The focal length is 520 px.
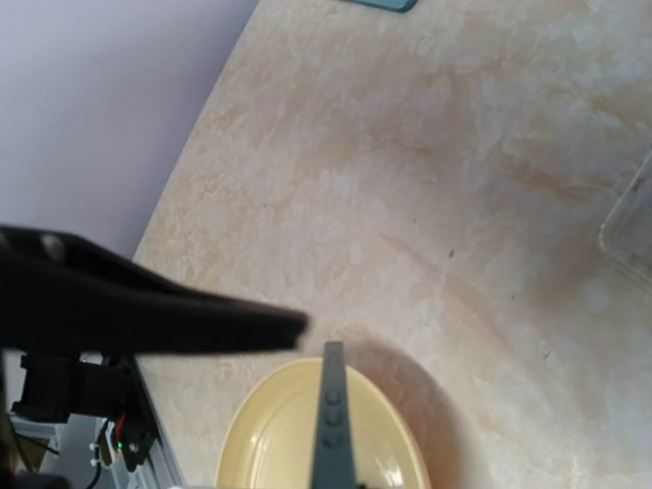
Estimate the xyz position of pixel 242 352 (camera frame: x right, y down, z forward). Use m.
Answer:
(-0.013, 0.019, 0.088)

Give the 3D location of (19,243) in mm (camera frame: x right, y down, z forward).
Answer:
(-68, 0, 108)

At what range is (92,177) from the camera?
687 millimetres

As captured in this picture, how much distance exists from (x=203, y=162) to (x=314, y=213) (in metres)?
0.253

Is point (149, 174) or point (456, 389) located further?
point (149, 174)

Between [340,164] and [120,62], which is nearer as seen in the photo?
[340,164]

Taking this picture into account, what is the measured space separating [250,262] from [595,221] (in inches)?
12.13

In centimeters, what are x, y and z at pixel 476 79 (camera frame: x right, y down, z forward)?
(10.2, -10.8, 32.5)

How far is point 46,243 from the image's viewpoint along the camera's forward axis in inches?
4.48

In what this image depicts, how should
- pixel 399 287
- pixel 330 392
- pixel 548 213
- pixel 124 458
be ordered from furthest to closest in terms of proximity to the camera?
pixel 124 458, pixel 399 287, pixel 548 213, pixel 330 392

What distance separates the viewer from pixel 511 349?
25.7 cm

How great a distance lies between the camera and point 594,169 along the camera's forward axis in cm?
24.8

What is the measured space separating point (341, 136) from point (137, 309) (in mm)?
353

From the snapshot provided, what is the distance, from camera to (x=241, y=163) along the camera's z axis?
1.766 ft

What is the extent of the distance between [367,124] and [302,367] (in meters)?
0.191

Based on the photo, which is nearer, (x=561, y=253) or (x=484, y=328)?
(x=561, y=253)

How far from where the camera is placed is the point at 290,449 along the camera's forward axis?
0.353 meters

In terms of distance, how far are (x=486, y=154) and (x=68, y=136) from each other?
0.562m

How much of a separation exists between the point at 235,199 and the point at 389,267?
0.781ft

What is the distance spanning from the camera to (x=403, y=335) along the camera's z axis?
314mm

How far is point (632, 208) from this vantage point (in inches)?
8.95

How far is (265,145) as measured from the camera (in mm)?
511

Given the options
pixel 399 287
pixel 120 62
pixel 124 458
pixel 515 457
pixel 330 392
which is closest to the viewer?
pixel 330 392
